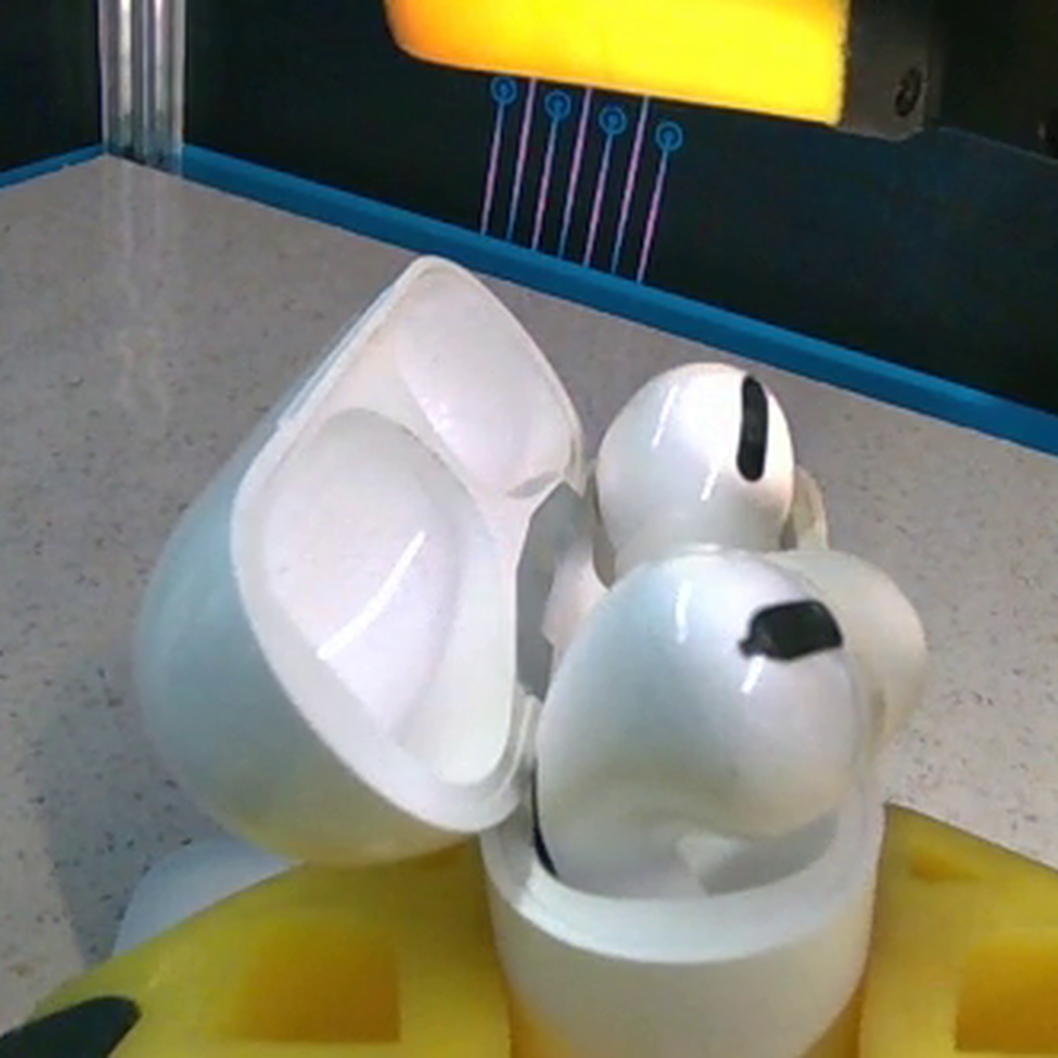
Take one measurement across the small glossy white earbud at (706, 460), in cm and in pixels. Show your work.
Real size ~ 1.5 cm
Edge pixels: (596, 477), (791, 448)
Size in pixels = sqrt((791 - 596)**2 + (477 - 448)**2) = 197 px
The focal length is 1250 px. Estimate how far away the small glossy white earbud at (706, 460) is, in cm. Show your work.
Depth = focal length * real size / size in pixels = 1250 * 1.5 / 197 = 9.5 cm
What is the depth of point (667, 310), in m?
0.771
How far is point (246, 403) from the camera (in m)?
0.561
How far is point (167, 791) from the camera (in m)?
0.365
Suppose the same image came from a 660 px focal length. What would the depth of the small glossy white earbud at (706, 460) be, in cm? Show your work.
Depth = focal length * real size / size in pixels = 660 * 1.5 / 197 = 5.0 cm
